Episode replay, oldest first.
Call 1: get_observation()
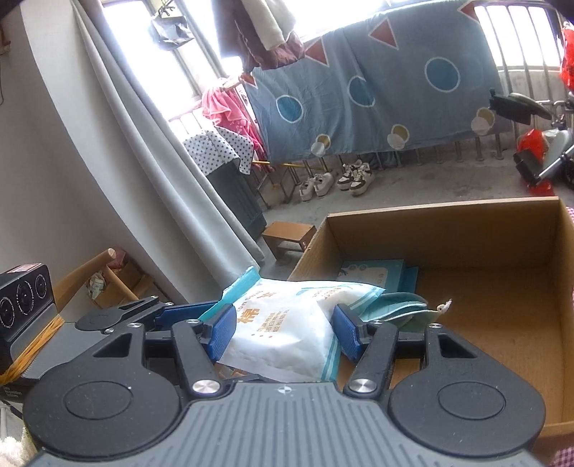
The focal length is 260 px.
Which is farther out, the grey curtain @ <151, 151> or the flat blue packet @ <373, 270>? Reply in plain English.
Comparing the flat blue packet @ <373, 270> and the grey curtain @ <151, 151>, the more distant object is the grey curtain.
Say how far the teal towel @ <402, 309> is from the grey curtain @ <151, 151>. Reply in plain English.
The vector from the teal towel @ <402, 309> to the grey curtain @ <151, 151> has a length of 1111 mm.
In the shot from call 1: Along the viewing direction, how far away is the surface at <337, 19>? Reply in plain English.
The surface at <337, 19> sits 1212 mm from the camera.
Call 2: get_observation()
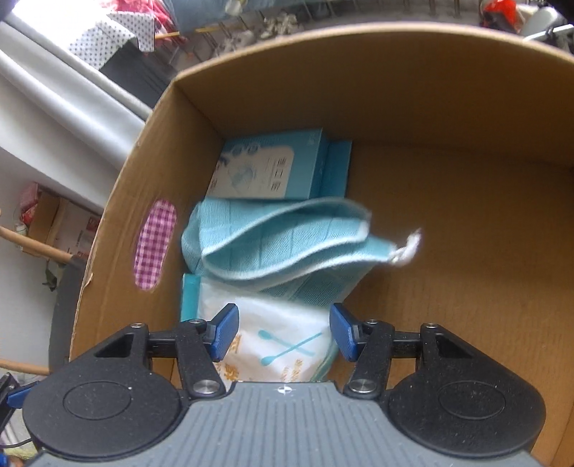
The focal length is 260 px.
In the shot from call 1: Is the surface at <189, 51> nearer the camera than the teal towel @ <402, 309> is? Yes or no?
No
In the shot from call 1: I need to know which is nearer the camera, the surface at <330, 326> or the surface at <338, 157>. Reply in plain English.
Of the surface at <330, 326> and the surface at <338, 157>, the shallower in depth is the surface at <330, 326>.
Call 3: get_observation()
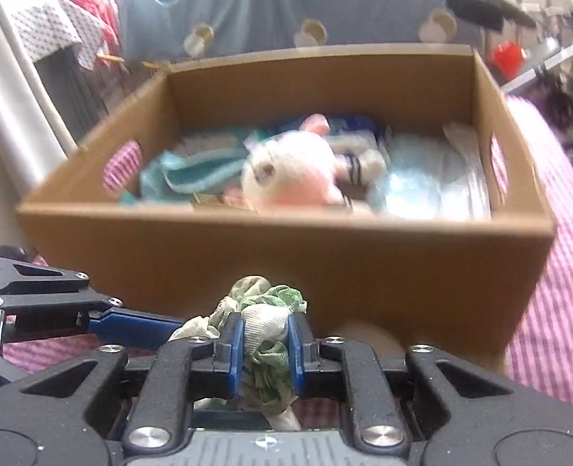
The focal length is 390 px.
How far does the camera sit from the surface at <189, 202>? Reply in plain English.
Relative to the camera, the surface at <189, 202> sits at a depth of 384 mm.
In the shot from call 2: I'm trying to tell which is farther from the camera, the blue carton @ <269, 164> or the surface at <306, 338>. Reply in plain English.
Seen from the camera, of the blue carton @ <269, 164> and the surface at <306, 338> the further one is the blue carton @ <269, 164>.
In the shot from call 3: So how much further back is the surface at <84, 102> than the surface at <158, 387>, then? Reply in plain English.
The surface at <84, 102> sits deeper in the scene than the surface at <158, 387>, by 1404 mm.
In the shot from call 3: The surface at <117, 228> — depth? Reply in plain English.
From where the picture was taken, the surface at <117, 228> is about 240 mm away.
